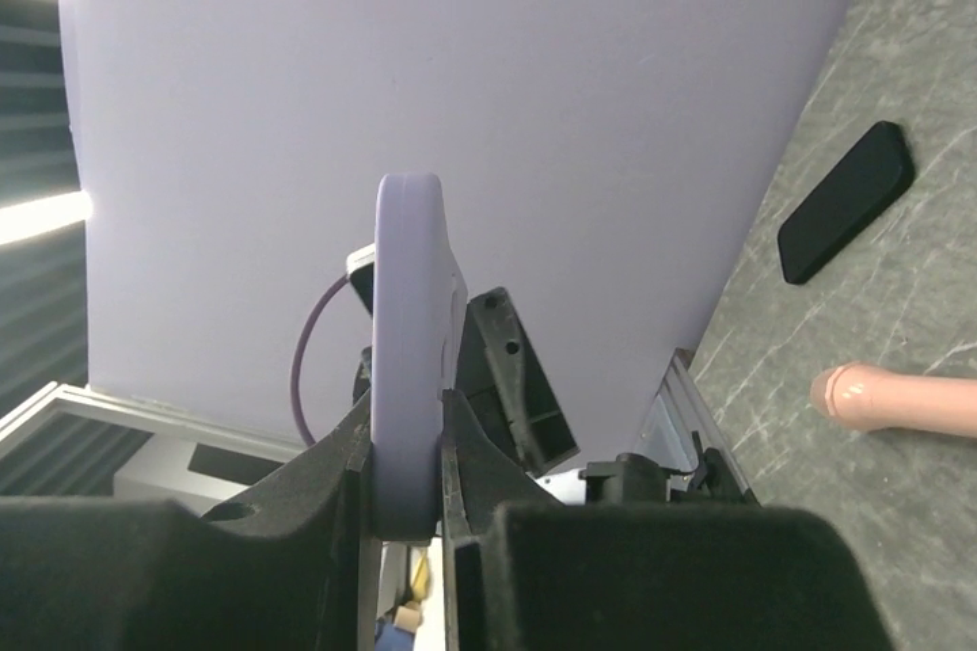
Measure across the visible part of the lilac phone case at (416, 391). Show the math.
True span: about 7.0 cm
Opposite edges: (412, 538), (424, 173)
Apparent span = sqrt((424 - 412)^2 + (538 - 173)^2) = 365 px
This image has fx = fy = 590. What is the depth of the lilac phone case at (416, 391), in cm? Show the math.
Distance = focal length * true span / apparent span = 590 * 7.0 / 365 = 11.3 cm
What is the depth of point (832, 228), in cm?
51.8
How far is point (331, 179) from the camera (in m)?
0.769
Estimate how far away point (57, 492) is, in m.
2.994
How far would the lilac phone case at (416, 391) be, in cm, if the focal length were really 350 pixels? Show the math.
Distance = focal length * true span / apparent span = 350 * 7.0 / 365 = 6.7 cm
